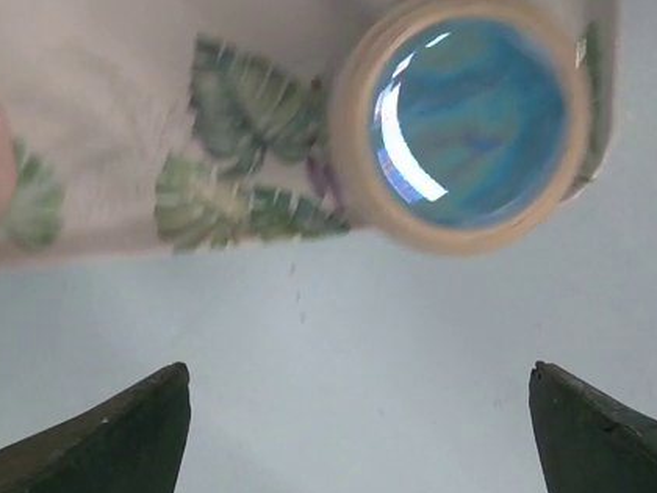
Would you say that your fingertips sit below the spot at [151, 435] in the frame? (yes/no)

No.

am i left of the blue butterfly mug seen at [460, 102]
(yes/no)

Yes

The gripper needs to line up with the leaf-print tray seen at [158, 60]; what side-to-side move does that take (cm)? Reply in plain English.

The lateral move that lines the hand up with the leaf-print tray seen at [158, 60] is 9.2 centimetres left.

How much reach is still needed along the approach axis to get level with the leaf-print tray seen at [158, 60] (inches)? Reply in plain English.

Along the tool axis, the leaf-print tray seen at [158, 60] sits beyond the tool tip by 7.1 inches.

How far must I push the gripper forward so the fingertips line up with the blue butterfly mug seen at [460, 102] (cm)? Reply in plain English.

Ignoring sideways offset, the blue butterfly mug seen at [460, 102] is ahead of the fingertips along the approach axis by 8.8 centimetres.

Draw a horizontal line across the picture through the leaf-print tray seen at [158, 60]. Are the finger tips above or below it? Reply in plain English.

The finger tips appear below the leaf-print tray seen at [158, 60] in the picture.

